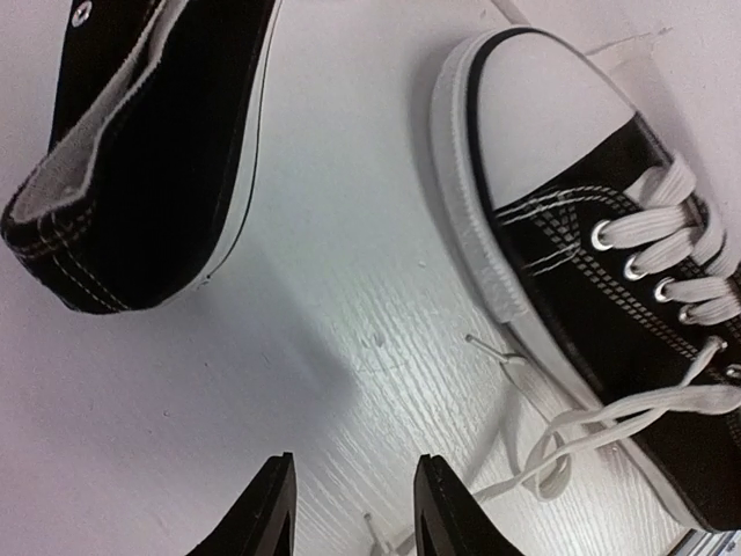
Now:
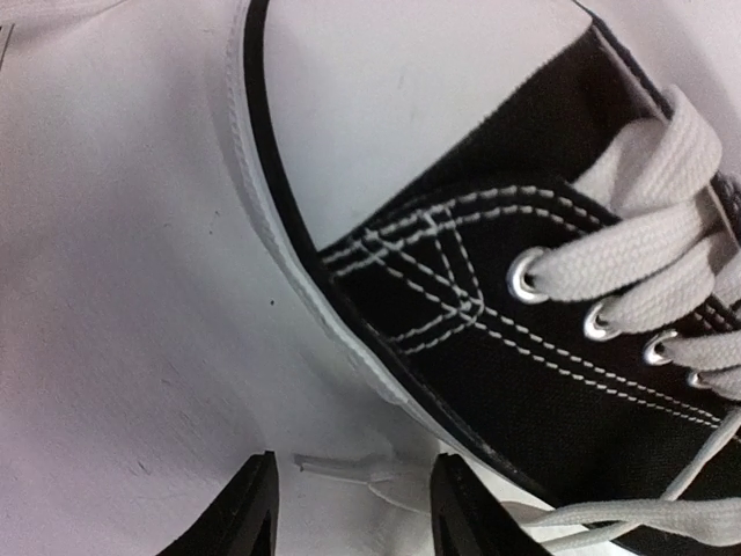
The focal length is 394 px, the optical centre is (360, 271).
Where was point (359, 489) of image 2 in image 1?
[514, 360]
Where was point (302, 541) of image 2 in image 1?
[473, 404]
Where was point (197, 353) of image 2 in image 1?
[442, 254]
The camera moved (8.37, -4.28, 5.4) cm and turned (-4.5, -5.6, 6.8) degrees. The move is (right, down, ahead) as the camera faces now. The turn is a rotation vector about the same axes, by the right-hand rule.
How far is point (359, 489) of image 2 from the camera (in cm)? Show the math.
Match in image 1: (514, 360)
Lens distortion: too large to triangulate
Estimated depth ≈ 9.6 cm
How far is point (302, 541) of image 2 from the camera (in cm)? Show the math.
Match in image 1: (473, 404)
Lens distortion: too large to triangulate
Estimated depth ≈ 9.6 cm
